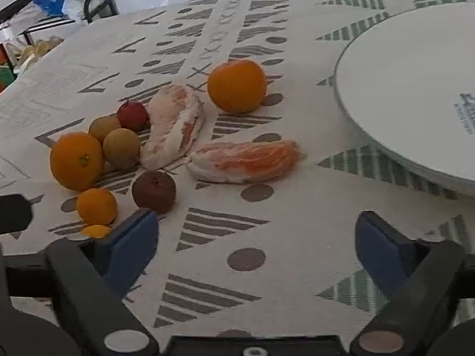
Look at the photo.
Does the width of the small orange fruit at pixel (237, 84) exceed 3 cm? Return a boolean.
true
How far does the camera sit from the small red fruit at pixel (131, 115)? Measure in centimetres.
It's roughly 31.0 cm from the lens.
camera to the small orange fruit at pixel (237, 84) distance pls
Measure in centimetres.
That's 29.7 cm.
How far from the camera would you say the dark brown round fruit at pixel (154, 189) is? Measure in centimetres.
It's roughly 23.7 cm from the lens.
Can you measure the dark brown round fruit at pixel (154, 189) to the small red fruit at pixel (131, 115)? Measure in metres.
Around 0.091 m.
